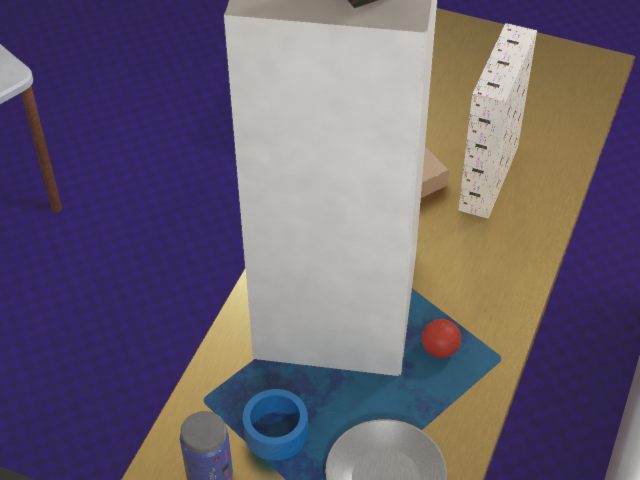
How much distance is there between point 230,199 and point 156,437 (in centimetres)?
139.3

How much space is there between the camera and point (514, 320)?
6.492 feet

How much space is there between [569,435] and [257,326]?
3.575ft

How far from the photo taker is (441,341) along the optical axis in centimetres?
188.8

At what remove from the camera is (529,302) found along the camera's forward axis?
78.89 inches

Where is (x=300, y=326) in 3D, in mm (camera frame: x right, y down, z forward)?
(-30, 135, 1845)

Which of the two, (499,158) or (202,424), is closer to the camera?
(202,424)

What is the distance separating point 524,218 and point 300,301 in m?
0.535

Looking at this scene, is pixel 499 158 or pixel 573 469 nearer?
pixel 499 158

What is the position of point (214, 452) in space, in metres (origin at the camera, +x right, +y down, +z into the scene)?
(-0.151, 0.303, 1.689)

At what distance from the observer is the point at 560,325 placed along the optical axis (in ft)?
9.441

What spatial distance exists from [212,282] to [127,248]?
253 mm

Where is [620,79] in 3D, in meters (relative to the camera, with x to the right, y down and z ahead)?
(0.604, -0.323, 2.378)

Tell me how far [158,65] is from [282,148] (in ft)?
6.743

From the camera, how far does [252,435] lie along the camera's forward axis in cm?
177.8

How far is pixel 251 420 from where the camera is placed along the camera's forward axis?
1.822 m

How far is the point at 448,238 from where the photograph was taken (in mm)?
2100

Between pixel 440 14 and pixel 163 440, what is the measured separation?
116.2cm

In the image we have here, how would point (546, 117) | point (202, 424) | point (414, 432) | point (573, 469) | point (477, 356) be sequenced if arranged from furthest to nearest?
point (573, 469)
point (546, 117)
point (477, 356)
point (414, 432)
point (202, 424)

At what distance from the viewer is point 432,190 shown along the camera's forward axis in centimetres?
216.9

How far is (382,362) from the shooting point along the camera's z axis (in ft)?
6.184

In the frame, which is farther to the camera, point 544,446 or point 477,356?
point 544,446

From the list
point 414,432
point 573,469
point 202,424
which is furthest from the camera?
point 573,469
